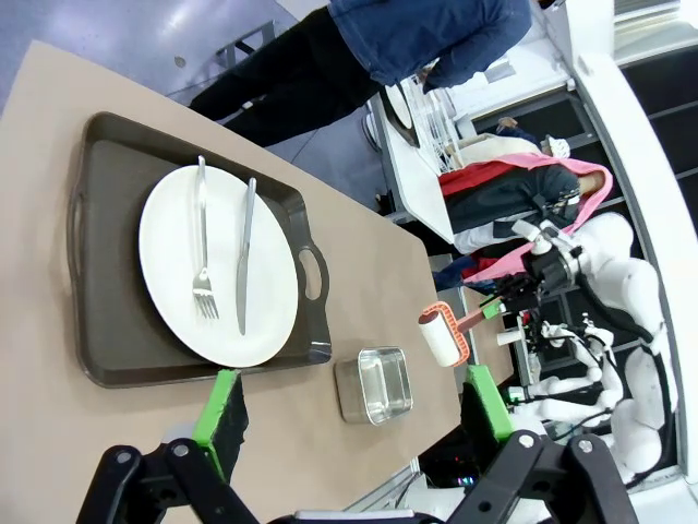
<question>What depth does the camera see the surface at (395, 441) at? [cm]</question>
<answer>73.7 centimetres</answer>
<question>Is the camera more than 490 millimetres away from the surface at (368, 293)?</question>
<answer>yes</answer>
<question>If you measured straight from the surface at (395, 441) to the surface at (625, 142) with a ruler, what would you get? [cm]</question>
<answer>407.2 centimetres</answer>
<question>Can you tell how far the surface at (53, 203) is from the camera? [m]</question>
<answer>0.305 metres</answer>
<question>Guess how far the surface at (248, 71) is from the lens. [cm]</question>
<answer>120.9 centimetres</answer>
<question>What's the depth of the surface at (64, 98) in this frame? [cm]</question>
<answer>32.9 centimetres</answer>
